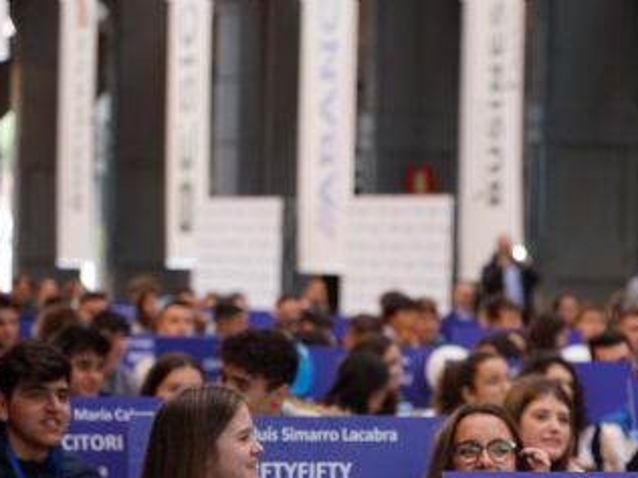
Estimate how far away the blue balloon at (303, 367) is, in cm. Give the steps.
Endpoints: (304, 343), (298, 397)
Real size ~ 31.0 cm
Size in pixels = sqrt((304 - 298)**2 + (397 - 343)**2) = 54 px
Focal length ~ 2620 px
Distance from the camera = focal length * real size / size in pixels = 2620 * 31.0 / 54 = 1504.1 cm
